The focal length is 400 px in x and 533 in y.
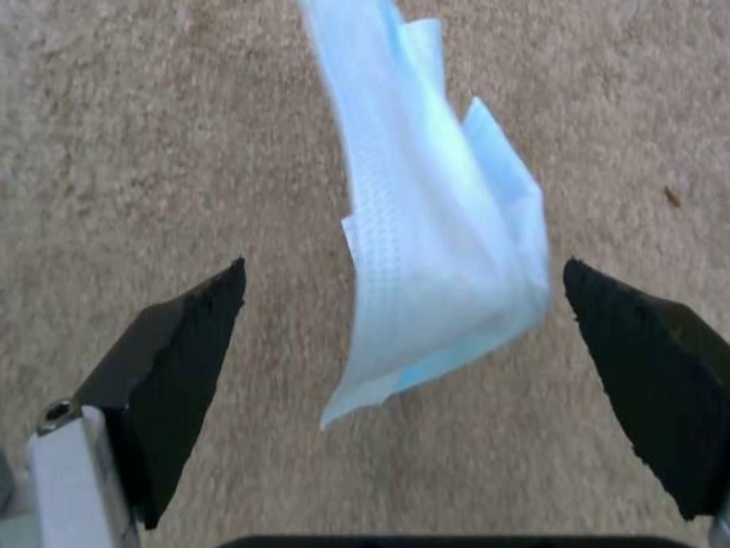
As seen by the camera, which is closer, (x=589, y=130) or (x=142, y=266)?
(x=142, y=266)

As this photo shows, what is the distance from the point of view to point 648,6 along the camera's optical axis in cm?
18.4

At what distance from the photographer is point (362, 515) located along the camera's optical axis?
12.6 centimetres

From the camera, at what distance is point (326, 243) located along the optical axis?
140mm

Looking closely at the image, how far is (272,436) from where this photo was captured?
126mm

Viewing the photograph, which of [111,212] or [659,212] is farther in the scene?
[659,212]

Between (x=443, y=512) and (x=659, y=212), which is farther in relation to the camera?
(x=659, y=212)

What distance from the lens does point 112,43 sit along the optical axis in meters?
0.141

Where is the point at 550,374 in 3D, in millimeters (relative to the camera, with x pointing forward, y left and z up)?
(144, -70, -28)

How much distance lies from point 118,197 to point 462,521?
142 millimetres

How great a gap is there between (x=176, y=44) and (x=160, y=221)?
2.02 inches

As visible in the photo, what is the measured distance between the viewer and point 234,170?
0.139 meters

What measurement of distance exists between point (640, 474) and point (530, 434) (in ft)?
0.154

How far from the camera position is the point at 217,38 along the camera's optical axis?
147mm

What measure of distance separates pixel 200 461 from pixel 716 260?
216mm

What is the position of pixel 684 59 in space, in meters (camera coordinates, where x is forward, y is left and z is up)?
(0.182, -0.155, 0.078)

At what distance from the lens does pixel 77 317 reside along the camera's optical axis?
12.4cm

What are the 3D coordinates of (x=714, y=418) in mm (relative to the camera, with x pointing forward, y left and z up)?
(71, -66, -20)

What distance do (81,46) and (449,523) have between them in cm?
17.8

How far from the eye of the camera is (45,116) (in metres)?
0.133

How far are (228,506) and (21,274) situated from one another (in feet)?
0.277
